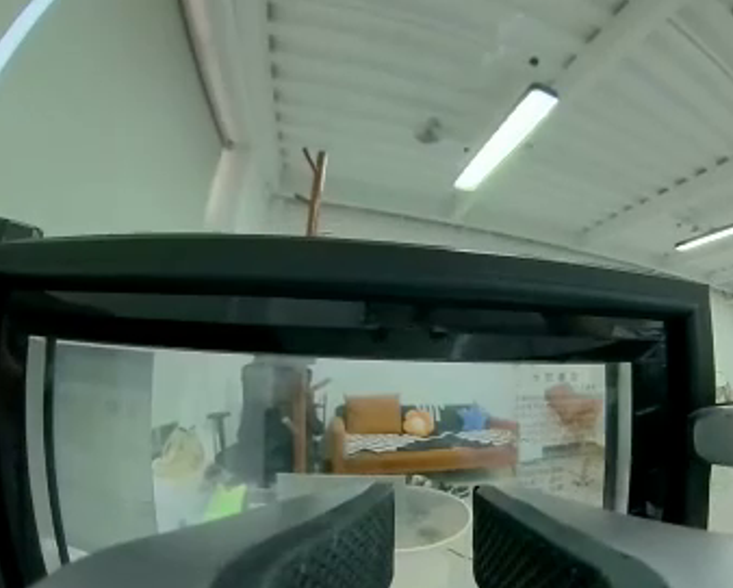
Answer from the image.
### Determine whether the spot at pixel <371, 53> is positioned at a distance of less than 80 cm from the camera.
No

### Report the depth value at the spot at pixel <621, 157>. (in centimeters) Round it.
228 cm

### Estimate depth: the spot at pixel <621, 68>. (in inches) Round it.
59 in

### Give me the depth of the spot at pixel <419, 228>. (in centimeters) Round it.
369 cm

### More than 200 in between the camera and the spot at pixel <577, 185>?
No

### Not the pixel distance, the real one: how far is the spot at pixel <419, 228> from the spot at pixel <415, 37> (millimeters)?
2149 mm

